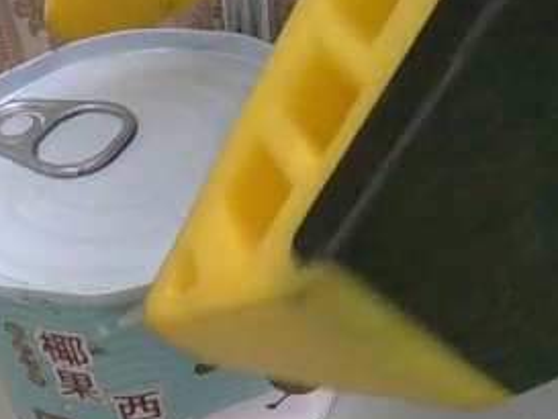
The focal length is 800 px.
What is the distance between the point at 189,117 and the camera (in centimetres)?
14.4

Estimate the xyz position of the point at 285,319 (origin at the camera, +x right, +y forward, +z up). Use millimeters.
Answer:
(0, 80, -11)

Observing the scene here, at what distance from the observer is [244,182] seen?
8.7 cm

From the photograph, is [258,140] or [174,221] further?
[174,221]

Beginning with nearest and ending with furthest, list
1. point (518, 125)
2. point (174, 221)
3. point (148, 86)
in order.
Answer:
1. point (518, 125)
2. point (174, 221)
3. point (148, 86)

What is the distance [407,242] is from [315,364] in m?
0.026

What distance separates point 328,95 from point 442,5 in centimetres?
1.8

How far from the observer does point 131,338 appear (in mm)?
123

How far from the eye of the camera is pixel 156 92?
0.151 meters

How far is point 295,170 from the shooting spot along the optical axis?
0.077m

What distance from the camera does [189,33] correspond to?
0.160 m

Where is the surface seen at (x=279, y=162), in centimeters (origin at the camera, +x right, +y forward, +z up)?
(0.0, 8.4, 0.5)

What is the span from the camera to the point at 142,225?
125mm

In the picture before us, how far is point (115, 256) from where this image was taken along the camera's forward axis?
0.121 meters

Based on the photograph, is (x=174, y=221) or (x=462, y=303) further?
(x=174, y=221)

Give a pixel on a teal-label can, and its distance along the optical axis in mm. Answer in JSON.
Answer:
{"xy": [103, 303], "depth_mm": 116}

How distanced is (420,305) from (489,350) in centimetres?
1.2

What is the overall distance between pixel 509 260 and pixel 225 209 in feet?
0.097
